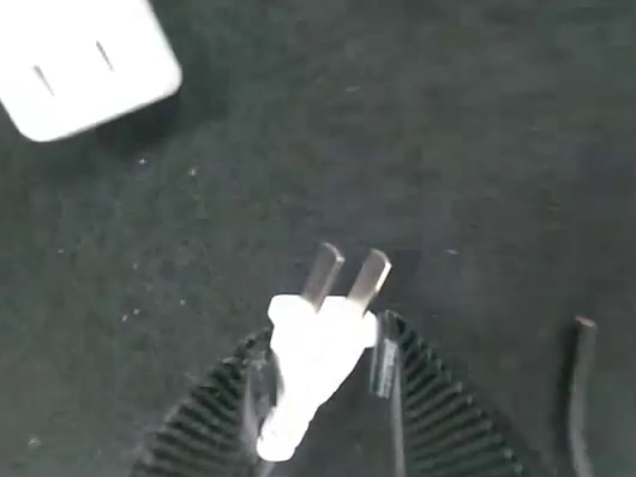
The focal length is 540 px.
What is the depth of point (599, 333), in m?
0.164
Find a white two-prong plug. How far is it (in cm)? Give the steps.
Location: (323, 333)
Opposite edges: (271, 345), (357, 362)
Span in pixels = √((357 - 271)² + (362 - 345)²) = 88 px
Actual span ≈ 2.1 cm
Distance from the camera = focal length × actual span / span in pixels = 540 × 2.1 / 88 = 12.9 cm
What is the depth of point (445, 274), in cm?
14.9
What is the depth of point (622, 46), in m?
0.134
